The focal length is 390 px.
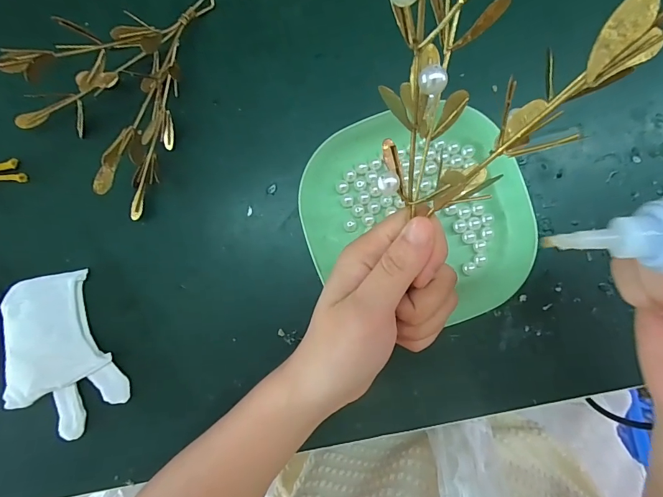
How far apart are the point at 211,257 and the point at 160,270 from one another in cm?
3.8

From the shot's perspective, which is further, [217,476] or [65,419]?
[65,419]

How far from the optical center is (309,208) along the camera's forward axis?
267mm

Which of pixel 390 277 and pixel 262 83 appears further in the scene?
pixel 262 83

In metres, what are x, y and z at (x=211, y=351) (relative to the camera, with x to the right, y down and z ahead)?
(-0.090, 0.077, 0.293)

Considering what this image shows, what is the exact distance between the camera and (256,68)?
0.30 meters

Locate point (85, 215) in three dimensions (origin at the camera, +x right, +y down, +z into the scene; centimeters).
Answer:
(-18.4, -2.5, 29.4)

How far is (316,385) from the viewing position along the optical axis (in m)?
0.20

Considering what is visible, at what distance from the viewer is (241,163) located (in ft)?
0.98

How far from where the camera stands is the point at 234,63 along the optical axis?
0.30 m

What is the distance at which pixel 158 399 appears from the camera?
0.980 feet

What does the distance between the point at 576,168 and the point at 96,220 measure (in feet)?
1.16

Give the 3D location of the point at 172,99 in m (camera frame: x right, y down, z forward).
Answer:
(-0.119, -0.112, 0.295)

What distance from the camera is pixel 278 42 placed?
29.3cm

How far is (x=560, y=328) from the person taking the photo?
0.921ft

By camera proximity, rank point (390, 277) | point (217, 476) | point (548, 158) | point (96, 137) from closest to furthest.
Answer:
point (390, 277) → point (217, 476) → point (548, 158) → point (96, 137)

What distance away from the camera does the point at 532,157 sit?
0.28 meters

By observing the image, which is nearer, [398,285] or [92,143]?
[398,285]

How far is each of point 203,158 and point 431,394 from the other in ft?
0.80

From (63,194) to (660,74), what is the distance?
440 millimetres

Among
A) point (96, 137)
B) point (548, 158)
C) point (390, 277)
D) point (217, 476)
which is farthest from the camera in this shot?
point (96, 137)

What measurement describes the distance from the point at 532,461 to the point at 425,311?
0.21 meters

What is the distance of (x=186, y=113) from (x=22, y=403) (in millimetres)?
249
